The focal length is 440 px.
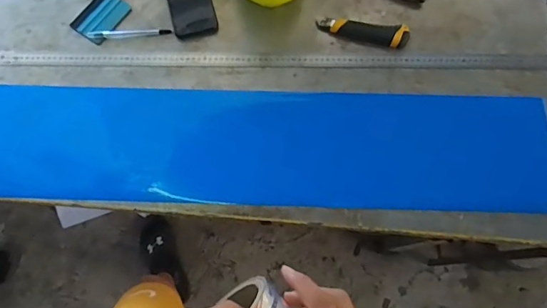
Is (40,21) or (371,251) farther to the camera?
(371,251)

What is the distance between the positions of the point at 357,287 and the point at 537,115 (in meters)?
0.804

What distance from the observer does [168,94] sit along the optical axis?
0.758 meters

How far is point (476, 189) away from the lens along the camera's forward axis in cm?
80.4

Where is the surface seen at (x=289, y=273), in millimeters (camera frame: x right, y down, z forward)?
(13, 105, 390)

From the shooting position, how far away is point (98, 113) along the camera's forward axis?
2.479 feet

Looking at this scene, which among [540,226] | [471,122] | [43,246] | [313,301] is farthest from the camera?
[43,246]

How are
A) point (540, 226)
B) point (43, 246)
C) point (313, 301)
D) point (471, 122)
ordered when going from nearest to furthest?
point (313, 301) < point (540, 226) < point (471, 122) < point (43, 246)

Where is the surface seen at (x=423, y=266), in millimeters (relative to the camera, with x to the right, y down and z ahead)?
(469, 351, 1425)

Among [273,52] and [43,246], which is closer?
[273,52]

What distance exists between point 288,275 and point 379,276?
110.8 cm

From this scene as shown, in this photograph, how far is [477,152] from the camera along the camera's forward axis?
2.610 feet

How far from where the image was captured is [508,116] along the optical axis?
30.70 inches

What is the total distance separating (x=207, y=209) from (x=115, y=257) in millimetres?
806

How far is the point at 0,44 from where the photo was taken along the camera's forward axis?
758 millimetres

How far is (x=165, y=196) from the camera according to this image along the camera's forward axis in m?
0.803

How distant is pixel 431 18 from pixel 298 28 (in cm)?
23.9

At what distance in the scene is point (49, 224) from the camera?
4.430ft

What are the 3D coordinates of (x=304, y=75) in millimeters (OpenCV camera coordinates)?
(54, -137, 772)

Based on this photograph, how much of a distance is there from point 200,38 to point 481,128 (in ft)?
1.702

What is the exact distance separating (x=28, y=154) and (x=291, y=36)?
0.508m

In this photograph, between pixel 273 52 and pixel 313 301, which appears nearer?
pixel 313 301

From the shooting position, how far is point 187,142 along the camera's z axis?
0.805m
